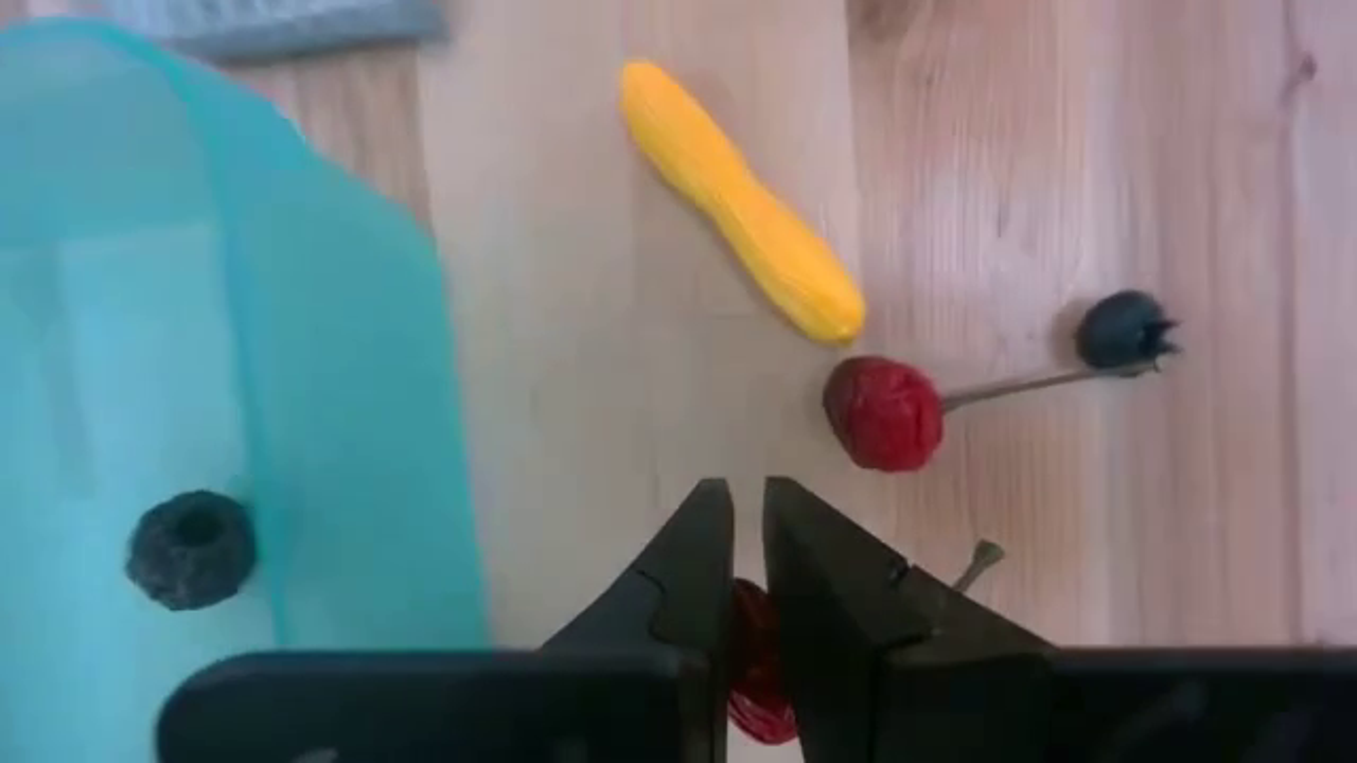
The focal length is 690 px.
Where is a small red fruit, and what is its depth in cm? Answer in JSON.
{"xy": [755, 649], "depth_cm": 9.3}
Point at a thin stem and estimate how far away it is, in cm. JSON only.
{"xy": [976, 562], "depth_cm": 13.5}
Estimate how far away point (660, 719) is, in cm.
3.5
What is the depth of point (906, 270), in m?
0.13
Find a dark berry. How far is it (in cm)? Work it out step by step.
Location: (191, 545)
Opposite edges: (190, 492), (190, 609)
Span in the image = 609 − 492 = 117 px
True span ≈ 2.3 cm
Depth = focal length × true span ÷ span in the image = 690 × 2.3 ÷ 117 = 13.6 cm
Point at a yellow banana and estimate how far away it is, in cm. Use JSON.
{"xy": [741, 202], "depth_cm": 12.8}
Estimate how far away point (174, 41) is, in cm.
13.9
